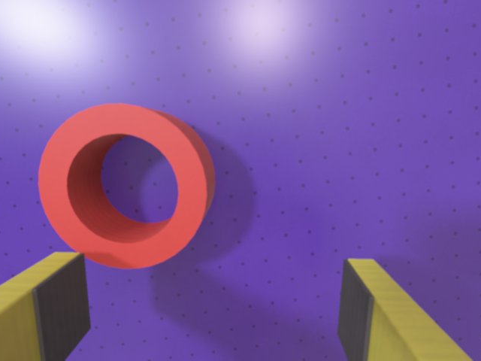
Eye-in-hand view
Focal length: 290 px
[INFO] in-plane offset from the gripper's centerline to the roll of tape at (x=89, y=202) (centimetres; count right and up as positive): -4.1, 2.3
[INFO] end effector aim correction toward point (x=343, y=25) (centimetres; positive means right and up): 4.0, 7.8
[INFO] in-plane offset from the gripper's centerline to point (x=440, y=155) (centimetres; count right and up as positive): 7.5, 3.7
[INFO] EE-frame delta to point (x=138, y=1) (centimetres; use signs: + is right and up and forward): -2.5, 8.6, 2.6
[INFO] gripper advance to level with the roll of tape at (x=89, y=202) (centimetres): 1.4
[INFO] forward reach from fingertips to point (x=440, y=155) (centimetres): 2.5
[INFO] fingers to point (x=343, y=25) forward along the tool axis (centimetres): 2.5
